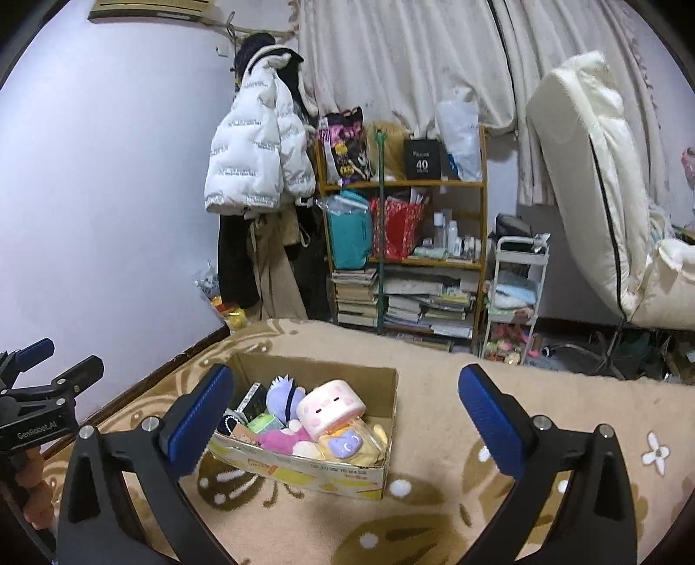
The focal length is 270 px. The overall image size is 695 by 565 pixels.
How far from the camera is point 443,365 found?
48.6 cm

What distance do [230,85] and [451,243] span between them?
1.507 meters

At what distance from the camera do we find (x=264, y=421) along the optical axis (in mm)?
321

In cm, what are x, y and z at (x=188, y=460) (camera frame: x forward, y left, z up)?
(6.0, 4.9, -5.3)

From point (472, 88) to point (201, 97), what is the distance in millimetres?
1331

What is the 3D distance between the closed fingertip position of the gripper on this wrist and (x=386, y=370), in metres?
0.217

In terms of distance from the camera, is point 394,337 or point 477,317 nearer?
point 477,317

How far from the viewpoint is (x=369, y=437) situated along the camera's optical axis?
28.5 centimetres

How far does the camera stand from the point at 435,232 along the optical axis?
3.611 feet

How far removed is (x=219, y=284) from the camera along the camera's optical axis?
117.3 cm

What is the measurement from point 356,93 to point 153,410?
1421 millimetres

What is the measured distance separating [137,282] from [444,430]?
128.3 cm

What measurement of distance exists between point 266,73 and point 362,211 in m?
0.765

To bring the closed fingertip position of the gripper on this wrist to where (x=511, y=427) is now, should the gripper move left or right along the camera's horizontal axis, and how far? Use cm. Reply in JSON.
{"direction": "right", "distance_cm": 4.9}

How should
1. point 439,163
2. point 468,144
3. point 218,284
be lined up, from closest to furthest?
point 468,144
point 439,163
point 218,284

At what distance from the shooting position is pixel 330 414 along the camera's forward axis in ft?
0.950

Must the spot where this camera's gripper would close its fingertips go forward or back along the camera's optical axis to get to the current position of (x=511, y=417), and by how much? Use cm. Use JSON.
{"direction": "back", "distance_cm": 6.4}

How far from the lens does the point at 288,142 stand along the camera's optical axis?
0.930m

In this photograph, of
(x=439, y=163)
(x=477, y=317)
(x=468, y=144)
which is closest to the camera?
(x=468, y=144)

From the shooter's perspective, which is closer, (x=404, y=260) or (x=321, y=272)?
(x=404, y=260)

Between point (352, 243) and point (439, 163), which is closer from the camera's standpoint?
point (439, 163)

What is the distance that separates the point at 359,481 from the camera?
0.229 meters

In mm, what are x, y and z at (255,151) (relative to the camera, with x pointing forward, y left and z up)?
(834, 325, 493)

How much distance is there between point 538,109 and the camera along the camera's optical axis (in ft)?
1.935

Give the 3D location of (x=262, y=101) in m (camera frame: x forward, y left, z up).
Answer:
(0.832, 0.331, 0.734)

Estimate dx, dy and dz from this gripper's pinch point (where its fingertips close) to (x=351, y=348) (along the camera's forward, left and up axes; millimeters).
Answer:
(446, -9, -93)

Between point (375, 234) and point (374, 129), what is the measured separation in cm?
45.1
